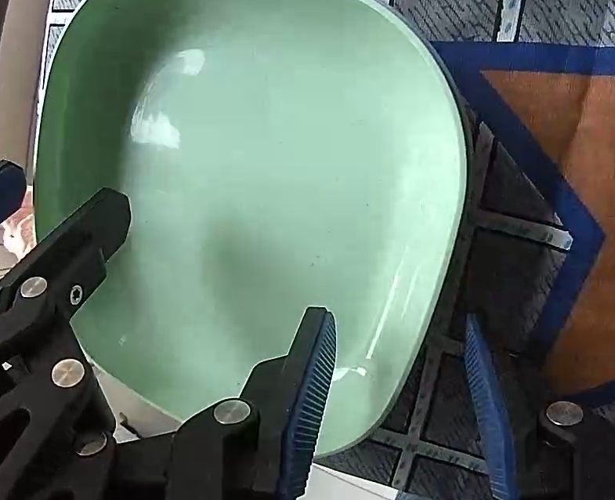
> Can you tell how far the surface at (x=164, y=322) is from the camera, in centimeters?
16 centimeters
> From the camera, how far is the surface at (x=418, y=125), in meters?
0.11 meters
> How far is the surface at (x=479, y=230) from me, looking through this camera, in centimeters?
13 centimeters
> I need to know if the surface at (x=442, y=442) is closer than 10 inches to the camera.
yep
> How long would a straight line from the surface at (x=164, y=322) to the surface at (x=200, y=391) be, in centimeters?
3 centimeters
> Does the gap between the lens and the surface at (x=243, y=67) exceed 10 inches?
nope
